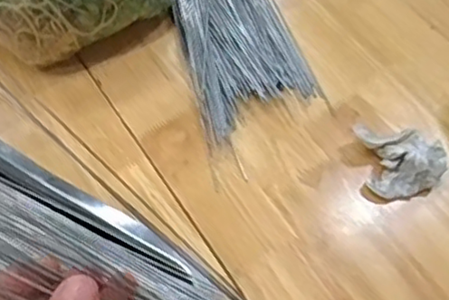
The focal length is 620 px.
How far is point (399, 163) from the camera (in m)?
0.503
